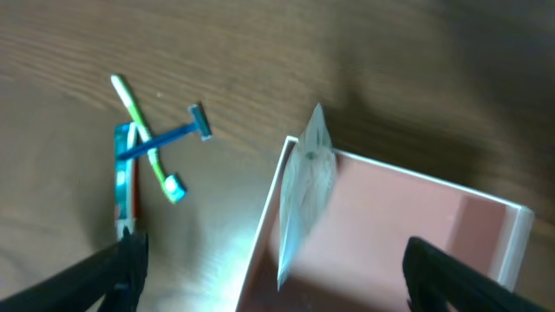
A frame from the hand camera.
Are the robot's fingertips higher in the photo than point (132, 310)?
Yes.

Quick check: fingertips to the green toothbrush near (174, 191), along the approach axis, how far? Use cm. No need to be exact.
That'd be 22 cm.

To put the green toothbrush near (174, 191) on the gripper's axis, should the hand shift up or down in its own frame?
Shift down.

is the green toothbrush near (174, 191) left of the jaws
yes

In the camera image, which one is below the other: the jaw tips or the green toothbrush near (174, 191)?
The jaw tips appear below the green toothbrush near (174, 191) in the camera image.

